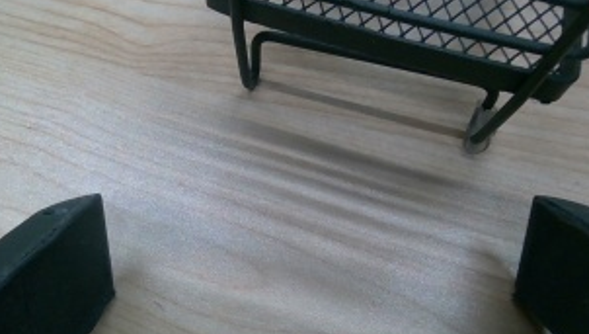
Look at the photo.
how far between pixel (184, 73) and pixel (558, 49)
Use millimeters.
Just about 93 mm.

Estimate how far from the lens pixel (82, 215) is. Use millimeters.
Its depth is about 73 mm.

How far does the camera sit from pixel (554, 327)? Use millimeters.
I'd estimate 78 mm.

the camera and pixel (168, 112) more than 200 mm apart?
nope

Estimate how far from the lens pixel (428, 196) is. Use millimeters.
Depth: 108 mm.

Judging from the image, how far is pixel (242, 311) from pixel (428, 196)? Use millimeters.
54 mm or so.

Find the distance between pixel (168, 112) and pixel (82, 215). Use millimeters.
Best guess: 51 mm.

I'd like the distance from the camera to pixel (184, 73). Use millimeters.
I'd say 125 mm.

